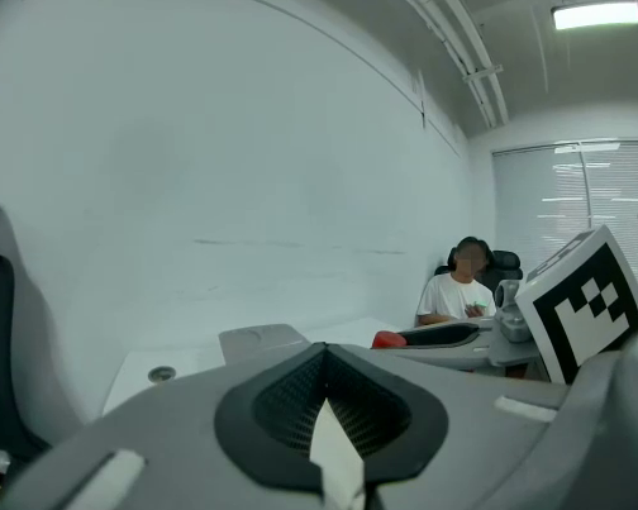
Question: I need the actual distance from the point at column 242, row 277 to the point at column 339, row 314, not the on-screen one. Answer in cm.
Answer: Best guess: 43.7 centimetres.

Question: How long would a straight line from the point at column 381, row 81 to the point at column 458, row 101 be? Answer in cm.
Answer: 224.0 centimetres or so.

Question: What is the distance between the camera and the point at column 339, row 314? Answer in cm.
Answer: Maybe 79.2 centimetres.

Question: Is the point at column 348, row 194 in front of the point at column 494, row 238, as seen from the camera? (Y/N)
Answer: Y

